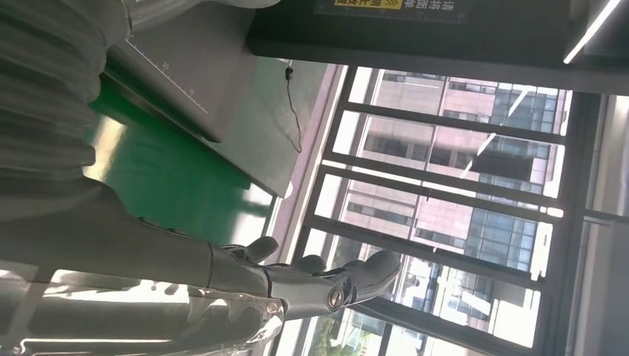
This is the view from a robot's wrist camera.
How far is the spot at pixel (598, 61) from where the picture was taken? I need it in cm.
32.0
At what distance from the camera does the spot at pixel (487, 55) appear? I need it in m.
0.353
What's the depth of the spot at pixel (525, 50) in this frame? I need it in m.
0.341
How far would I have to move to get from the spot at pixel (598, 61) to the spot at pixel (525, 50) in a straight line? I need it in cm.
6.7
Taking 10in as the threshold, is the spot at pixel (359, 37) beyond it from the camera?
Yep.
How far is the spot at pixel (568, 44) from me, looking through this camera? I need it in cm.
32.8
